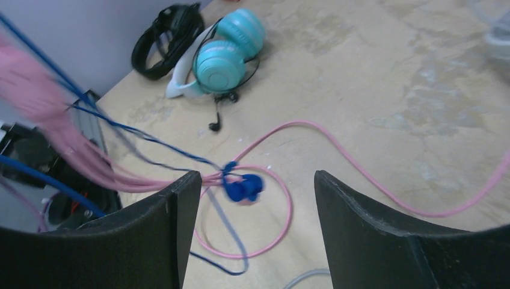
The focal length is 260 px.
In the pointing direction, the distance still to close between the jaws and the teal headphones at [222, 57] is 28cm.
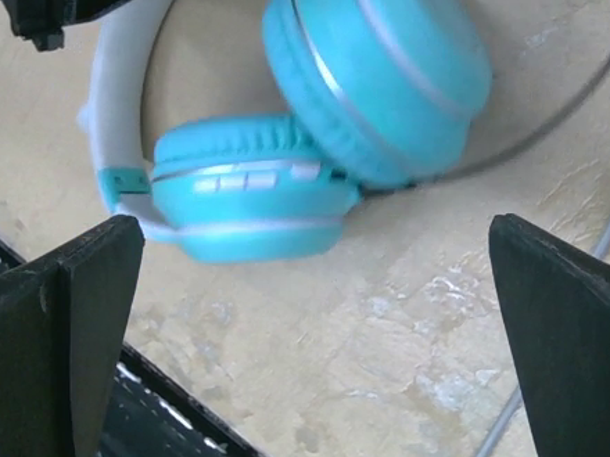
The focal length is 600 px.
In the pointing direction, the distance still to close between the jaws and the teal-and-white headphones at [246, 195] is 4cm.
